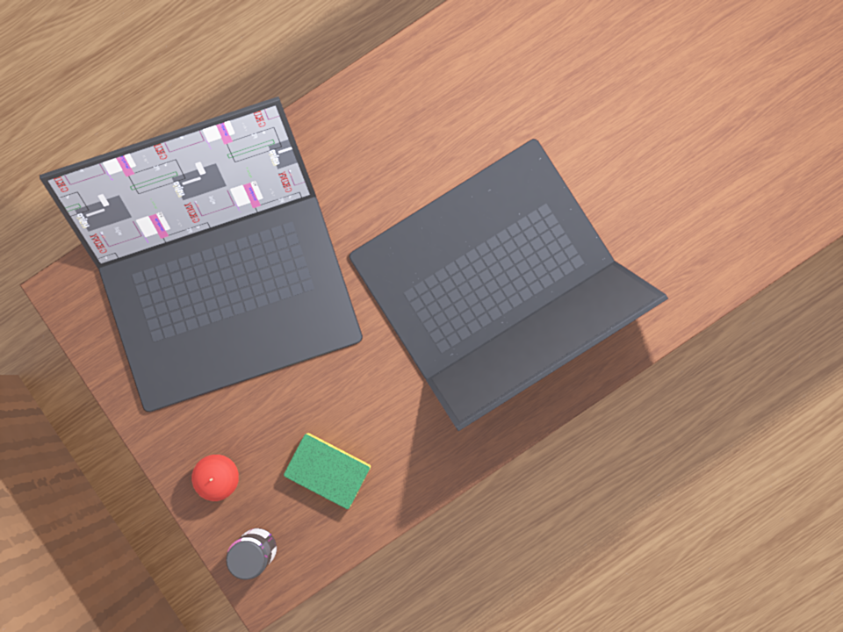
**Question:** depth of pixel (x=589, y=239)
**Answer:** The depth is 2.00 m.

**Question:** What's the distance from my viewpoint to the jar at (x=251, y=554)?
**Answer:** 1.85 m or so.

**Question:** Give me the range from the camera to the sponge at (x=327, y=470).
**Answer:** Roughly 1.97 m from the viewpoint.

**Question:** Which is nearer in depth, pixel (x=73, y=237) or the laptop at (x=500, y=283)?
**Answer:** Pretty sure it's the laptop at (x=500, y=283).

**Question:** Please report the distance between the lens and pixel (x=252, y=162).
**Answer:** The camera is 1.91 m from pixel (x=252, y=162).

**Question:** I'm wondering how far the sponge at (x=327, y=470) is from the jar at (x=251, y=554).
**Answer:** Looks like 0.19 m.

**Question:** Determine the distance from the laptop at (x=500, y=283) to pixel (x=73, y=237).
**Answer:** 1.14 m or so.

